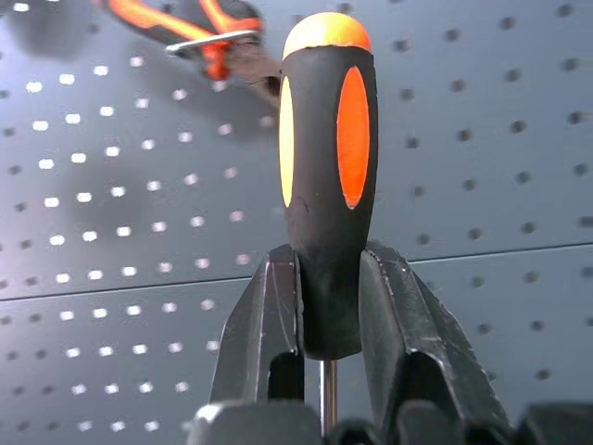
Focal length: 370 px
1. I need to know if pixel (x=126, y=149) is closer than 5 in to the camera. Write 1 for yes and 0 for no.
0
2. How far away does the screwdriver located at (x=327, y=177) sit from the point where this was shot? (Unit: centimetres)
Approx. 8.3 cm
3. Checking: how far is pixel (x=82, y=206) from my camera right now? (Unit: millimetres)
Approx. 210 mm
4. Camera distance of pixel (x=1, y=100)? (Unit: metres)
Approx. 0.206 m
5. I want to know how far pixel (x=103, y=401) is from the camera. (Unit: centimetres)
Approx. 22.6 cm
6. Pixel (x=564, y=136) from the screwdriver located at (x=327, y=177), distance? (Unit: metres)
Approx. 0.166 m
